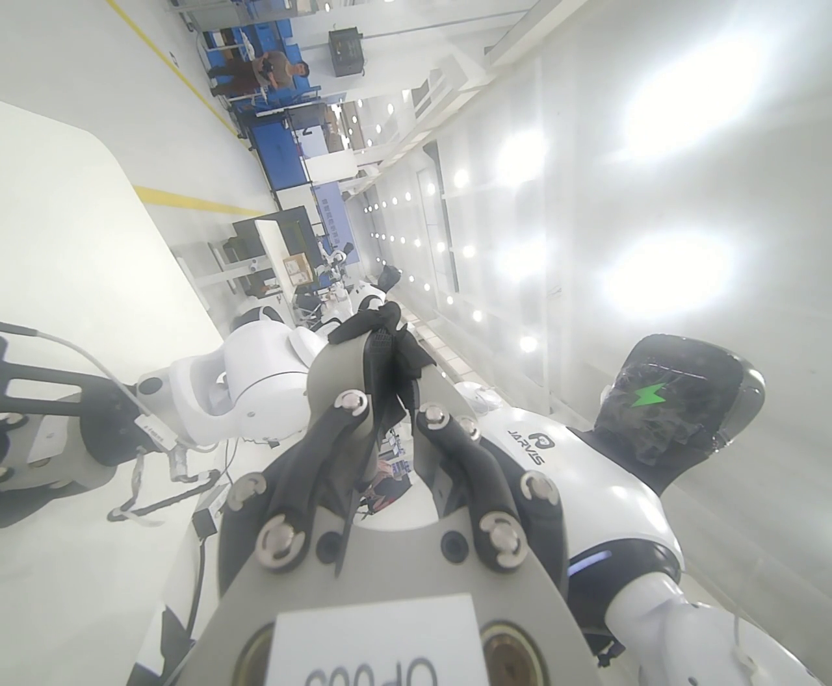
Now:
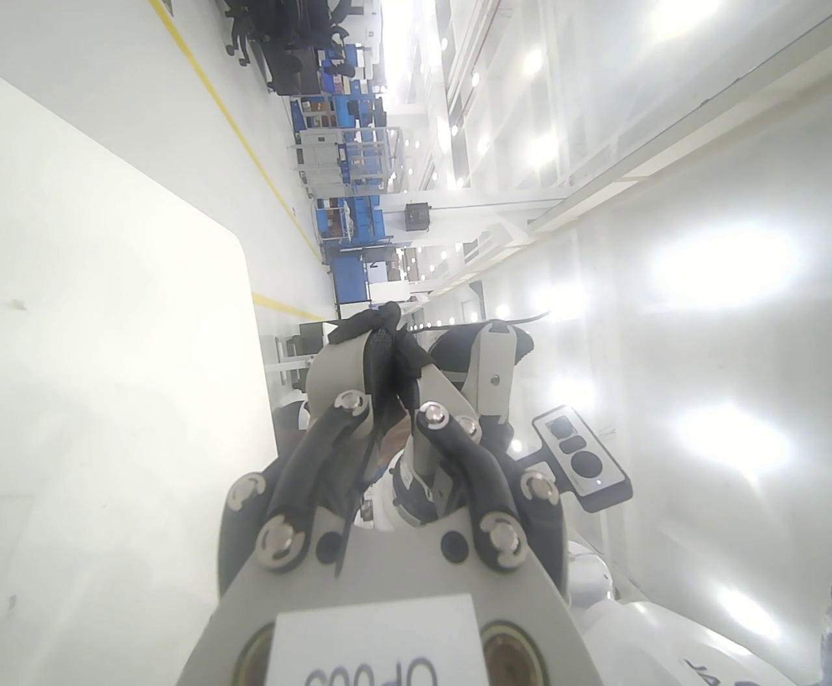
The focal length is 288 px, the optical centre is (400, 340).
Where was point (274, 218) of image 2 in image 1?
[150, 75]
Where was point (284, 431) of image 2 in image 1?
hidden
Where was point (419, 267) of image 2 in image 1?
[363, 128]
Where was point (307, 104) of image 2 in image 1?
out of view
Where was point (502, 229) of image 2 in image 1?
[454, 64]
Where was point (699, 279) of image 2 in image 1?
[659, 116]
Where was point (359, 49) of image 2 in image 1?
out of view
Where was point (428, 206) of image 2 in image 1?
[358, 34]
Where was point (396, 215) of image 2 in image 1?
[319, 53]
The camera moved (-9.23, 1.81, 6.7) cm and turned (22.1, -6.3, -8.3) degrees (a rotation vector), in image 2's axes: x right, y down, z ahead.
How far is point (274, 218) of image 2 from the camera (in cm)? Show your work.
Same point in image 1: (150, 75)
Lens distortion: small
With the camera's turn undone = (150, 75) rotated by (-22.1, 6.3, 8.3) degrees = (269, 222)
Disparity in x = 269 - 274 = -5 px, too small to triangulate
Depth ≈ 339.0 cm
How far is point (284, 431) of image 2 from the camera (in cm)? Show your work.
Same point in image 1: hidden, so can't triangulate
Depth ≈ 240.2 cm
